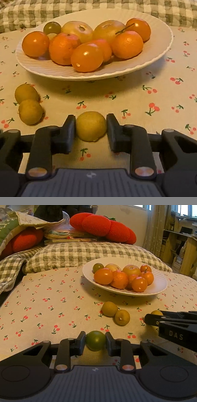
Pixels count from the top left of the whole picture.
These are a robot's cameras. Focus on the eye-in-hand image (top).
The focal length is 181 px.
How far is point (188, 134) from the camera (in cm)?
14.5
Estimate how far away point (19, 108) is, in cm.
16.8
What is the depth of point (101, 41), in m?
0.215
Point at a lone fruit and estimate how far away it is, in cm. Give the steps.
Location: (91, 126)
Edge pixels: (91, 110), (91, 141)
Apparent size = 141 - 110 = 31 px
Physical size: about 2.7 cm
Distance = focal length * physical size / apparent size = 181 * 2.7 / 31 = 15.8 cm
